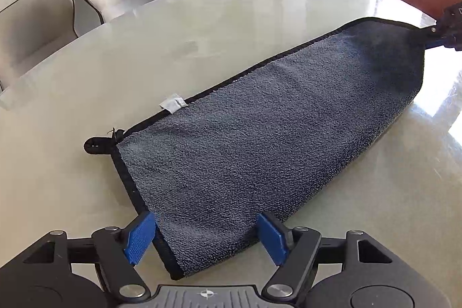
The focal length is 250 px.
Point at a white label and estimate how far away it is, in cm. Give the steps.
Position in the image: (173, 102)
Edge pixels: (165, 110), (182, 98)
Span in pixels = √((182 - 165)² + (110 - 98)²) = 21 px
Physical span ≈ 2.0 cm
Distance = focal length · physical span / span in pixels = 250 · 2.0 / 21 = 23.8 cm
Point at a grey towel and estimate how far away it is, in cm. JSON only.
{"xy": [255, 140], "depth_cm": 19.1}
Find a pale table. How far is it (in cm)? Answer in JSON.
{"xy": [70, 132], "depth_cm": 25.6}
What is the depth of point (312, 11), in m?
0.342
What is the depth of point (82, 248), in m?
0.087
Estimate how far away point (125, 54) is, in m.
0.332
